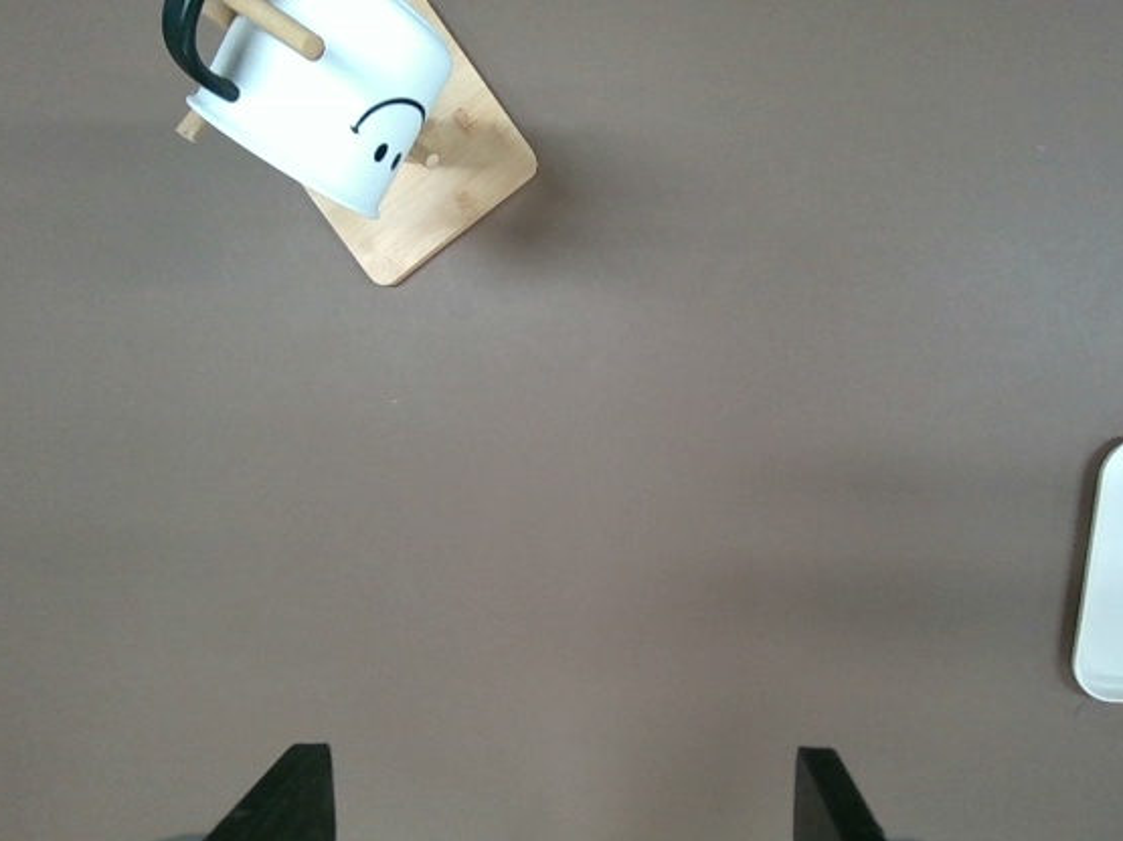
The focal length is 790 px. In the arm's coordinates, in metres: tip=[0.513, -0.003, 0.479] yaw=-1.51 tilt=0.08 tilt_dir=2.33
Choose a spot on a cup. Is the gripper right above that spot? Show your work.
Cup: at (334, 120)
Going straight down, the gripper lands at: (636, 487)
Error right in the image ≈ -0.119 m
Error up in the image ≈ 0.201 m
Image right, in the arm's axes = (cos(yaw), sin(yaw)) = (cos(-1.51), sin(-1.51)) = (0.061, -0.998)
Image up, in the arm's axes = (-sin(yaw), cos(yaw)) = (0.998, 0.061)
Move = error right × image right + error up × image up = -0.119 × (0.061, -0.998) + 0.201 × (0.998, 0.061) = (0.193, 0.131) m
New position = tip + move = (0.513, -0.003) + (0.193, 0.131) = (0.706, 0.128) m
Length of the move = √(0.193² + 0.131²) = 0.233 m
Lined up (within 0.02 m)? 0.233 ≥ 0.02, so no
